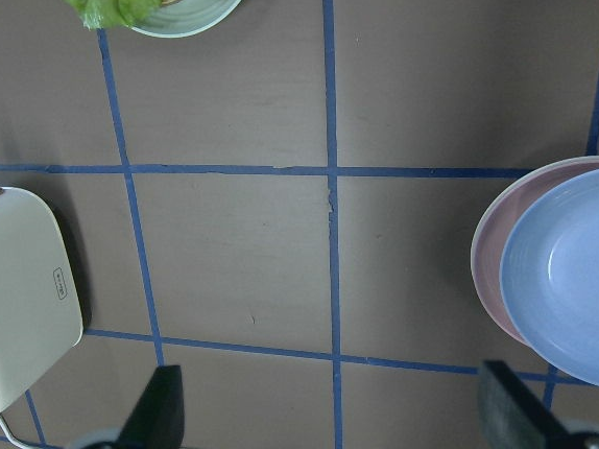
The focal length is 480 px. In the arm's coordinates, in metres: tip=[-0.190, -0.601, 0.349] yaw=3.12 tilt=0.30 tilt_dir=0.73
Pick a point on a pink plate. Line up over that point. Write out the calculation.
Pink plate: at (506, 209)
Going straight down, the gripper lands at: (380, 150)
Offset right in the image ≈ 0.121 m
Offset up in the image ≈ -0.049 m
Image right, in the arm's axes = (cos(yaw), sin(yaw)) = (cos(3.12), sin(3.12)) = (-1.000, 0.022)
Image up, in the arm's axes = (-sin(yaw), cos(yaw)) = (-0.022, -1.000)
Move = offset right × image right + offset up × image up = 0.121 × (-1.000, 0.022) + (-0.049) × (-0.022, -1.000) = (-0.120, 0.052) m
Target = tip + move = (-0.190, -0.601) + (-0.120, 0.052) = (-0.310, -0.549) m
Distance to move = √((-0.120)² + 0.052²) = 0.131 m
Lined up to begin with (within 0.02 m)? 0.131 ≥ 0.02, so no
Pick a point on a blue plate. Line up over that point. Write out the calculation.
Blue plate: at (561, 255)
Going straight down, the gripper lands at: (380, 150)
Offset right in the image ≈ 0.180 m
Offset up in the image ≈ -0.099 m
Image right, in the arm's axes = (cos(yaw), sin(yaw)) = (cos(3.12), sin(3.12)) = (-1.000, 0.022)
Image up, in the arm's axes = (-sin(yaw), cos(yaw)) = (-0.022, -1.000)
Move = offset right × image right + offset up × image up = 0.180 × (-1.000, 0.022) + (-0.099) × (-0.022, -1.000) = (-0.178, 0.103) m
Target = tip + move = (-0.190, -0.601) + (-0.178, 0.103) = (-0.368, -0.498) m
Distance to move = √((-0.178)² + 0.103²) = 0.206 m
Lined up to begin with (within 0.02 m)? 0.206 ≥ 0.02, so no
